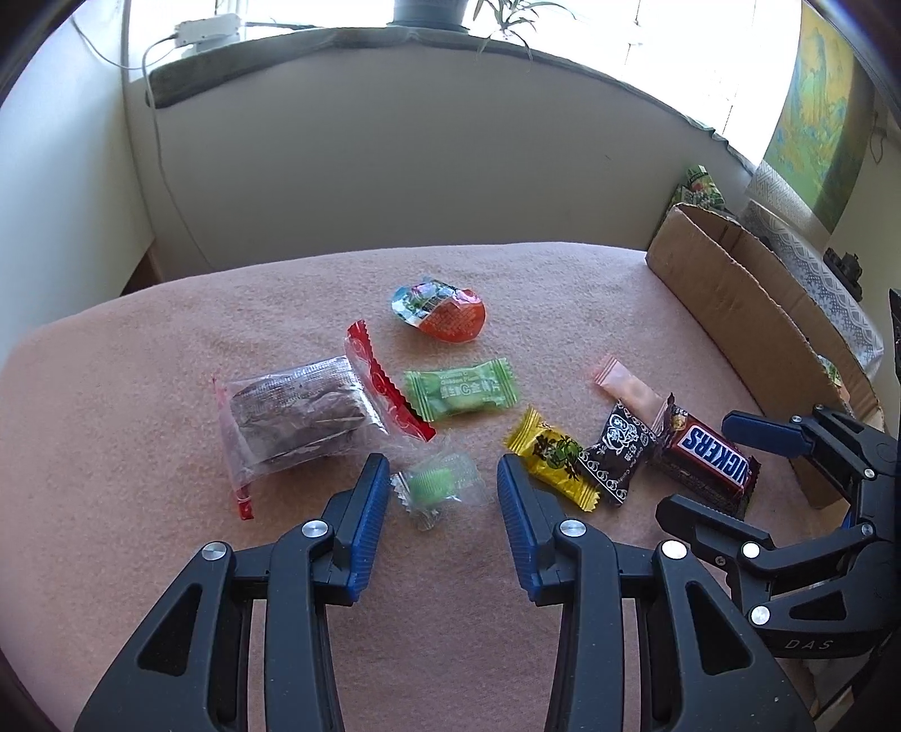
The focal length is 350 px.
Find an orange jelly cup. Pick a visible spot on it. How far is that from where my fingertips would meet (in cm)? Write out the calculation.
Where the fingertips would meet: pixel (443, 464), depth ~ 13.1 cm
Orange jelly cup: pixel (442, 312), depth ~ 16.2 cm
Ahead = object depth - fingertip depth = 16.2 - 13.1 = 3.1 cm
Right of the fingertips ~ -0.1 cm
Down from the fingertips ~ -6.4 cm
Straight-line distance = sqrt(ahead**2 + right**2 + down**2) = sqrt(3.1**2 + (-0.1)**2 + (-6.4)**2) = 7.1 cm
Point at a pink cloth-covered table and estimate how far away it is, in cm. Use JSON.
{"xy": [169, 349], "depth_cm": 14.3}
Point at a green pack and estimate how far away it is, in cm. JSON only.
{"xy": [698, 188], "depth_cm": 60.3}
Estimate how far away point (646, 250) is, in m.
0.835
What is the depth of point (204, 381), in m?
0.136
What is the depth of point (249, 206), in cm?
47.2
